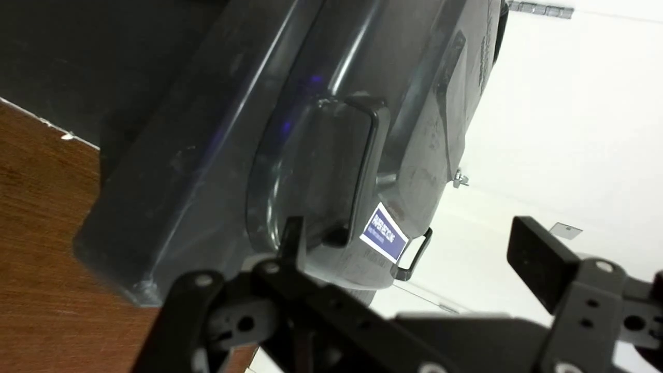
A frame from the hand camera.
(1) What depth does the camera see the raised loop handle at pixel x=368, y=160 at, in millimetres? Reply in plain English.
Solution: The depth of the raised loop handle at pixel x=368, y=160 is 219mm.
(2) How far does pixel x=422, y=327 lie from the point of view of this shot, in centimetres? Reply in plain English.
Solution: Pixel x=422, y=327 is at a depth of 9.2cm.
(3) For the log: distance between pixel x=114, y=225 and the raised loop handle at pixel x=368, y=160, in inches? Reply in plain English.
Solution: The Euclidean distance from pixel x=114, y=225 to the raised loop handle at pixel x=368, y=160 measures 5.5in.
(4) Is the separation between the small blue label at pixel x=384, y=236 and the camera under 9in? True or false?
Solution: False.
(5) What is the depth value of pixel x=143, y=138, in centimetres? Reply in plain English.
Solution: The camera sees pixel x=143, y=138 at a depth of 20.7cm.
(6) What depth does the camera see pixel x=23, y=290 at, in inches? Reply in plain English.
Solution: Pixel x=23, y=290 appears at a camera distance of 42.6in.
